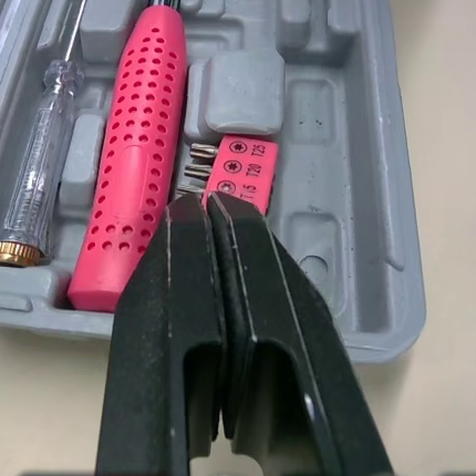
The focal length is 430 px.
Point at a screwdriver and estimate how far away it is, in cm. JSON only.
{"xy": [135, 171], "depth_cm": 11.7}
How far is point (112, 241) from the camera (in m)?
0.109
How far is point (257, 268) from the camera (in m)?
0.066
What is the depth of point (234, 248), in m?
0.070
